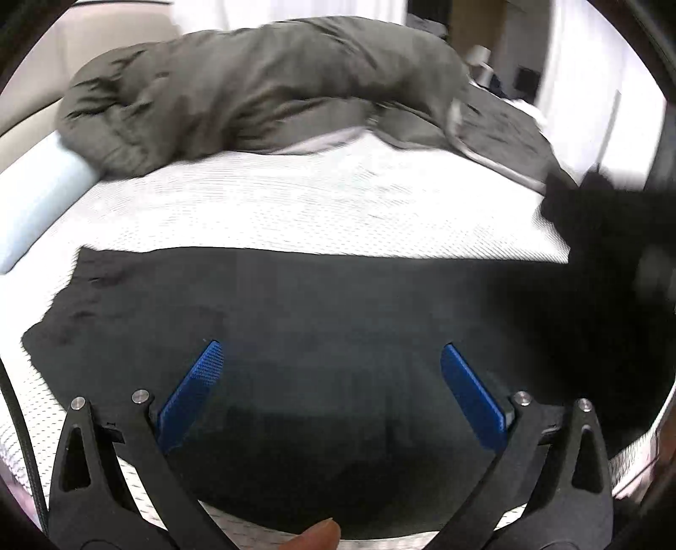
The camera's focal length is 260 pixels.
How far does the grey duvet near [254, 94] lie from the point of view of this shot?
41.1 cm
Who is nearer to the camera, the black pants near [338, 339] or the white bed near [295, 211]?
the black pants
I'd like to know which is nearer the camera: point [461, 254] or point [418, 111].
point [461, 254]
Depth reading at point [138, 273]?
21.5 cm
